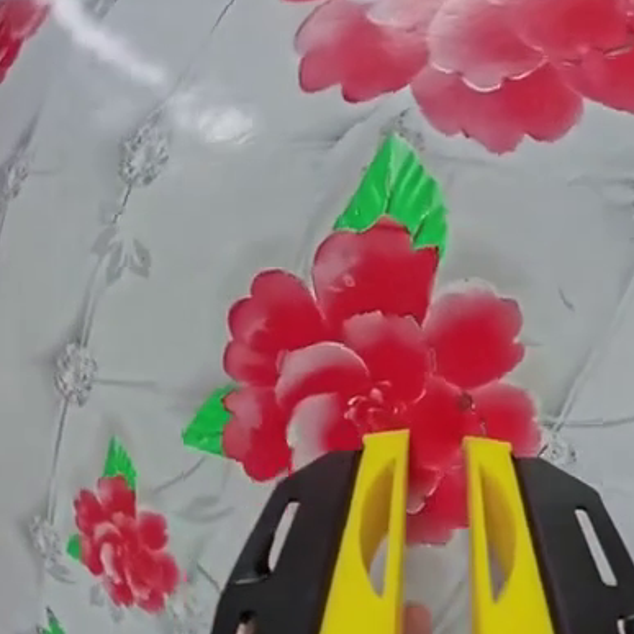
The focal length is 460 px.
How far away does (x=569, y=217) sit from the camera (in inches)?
8.27

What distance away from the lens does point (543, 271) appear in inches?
8.38

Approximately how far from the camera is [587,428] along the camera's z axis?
0.641 feet

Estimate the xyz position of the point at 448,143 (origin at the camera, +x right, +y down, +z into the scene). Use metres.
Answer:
(0.064, -0.095, 0.238)

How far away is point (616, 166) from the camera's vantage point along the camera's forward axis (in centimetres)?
20.2

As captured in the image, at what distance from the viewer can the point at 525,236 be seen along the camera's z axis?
0.715 ft

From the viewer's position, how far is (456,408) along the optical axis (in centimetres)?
22.3

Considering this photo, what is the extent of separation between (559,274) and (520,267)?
0.020 metres

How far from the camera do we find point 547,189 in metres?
0.215

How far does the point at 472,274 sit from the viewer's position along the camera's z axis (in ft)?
0.741

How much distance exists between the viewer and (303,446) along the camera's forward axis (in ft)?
0.830

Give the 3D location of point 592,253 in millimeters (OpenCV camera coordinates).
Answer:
(132, -38, 204)

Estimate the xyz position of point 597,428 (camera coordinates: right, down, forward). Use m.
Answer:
(0.137, 0.051, 0.193)

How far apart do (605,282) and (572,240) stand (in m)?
0.027

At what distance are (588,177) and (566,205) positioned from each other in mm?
20
